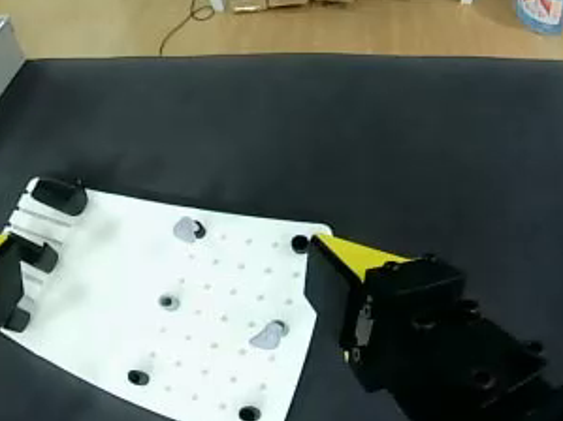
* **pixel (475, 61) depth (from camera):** 0.33 meters
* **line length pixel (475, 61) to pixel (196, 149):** 0.28 meters
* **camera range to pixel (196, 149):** 0.35 meters
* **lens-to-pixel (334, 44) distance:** 1.42 meters
